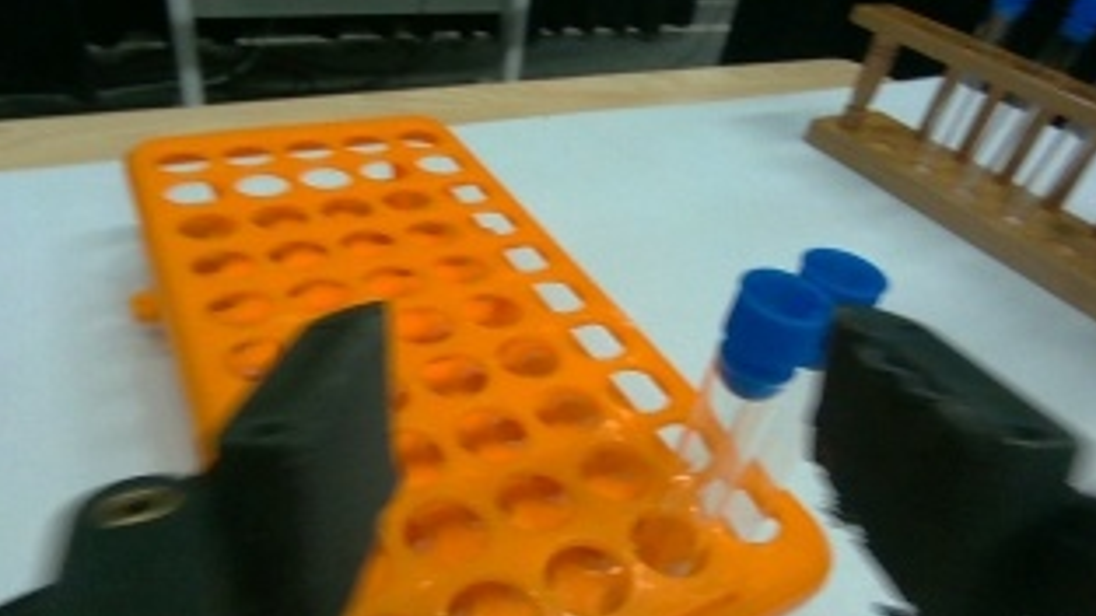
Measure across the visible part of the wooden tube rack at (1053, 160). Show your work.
True size ≈ 9.1 cm
Edges: (1011, 263), (1085, 85)
Apparent size = √((1085 - 1011)² + (263 - 85)²) = 193 px
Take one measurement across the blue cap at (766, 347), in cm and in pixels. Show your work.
True size ≈ 2.3 cm
Edges: (746, 398), (794, 278)
Apparent size = √((794 - 746)² + (398 - 278)²) = 129 px
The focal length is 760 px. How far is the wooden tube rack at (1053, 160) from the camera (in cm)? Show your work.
Distance = focal length × true size / apparent size = 760 × 9.1 / 193 = 35.8 cm
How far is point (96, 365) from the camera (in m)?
0.252
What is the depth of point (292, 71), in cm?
194.8
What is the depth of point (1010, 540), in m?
0.071
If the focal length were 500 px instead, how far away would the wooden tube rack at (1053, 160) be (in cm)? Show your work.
Distance = focal length × true size / apparent size = 500 × 9.1 / 193 = 23.6 cm
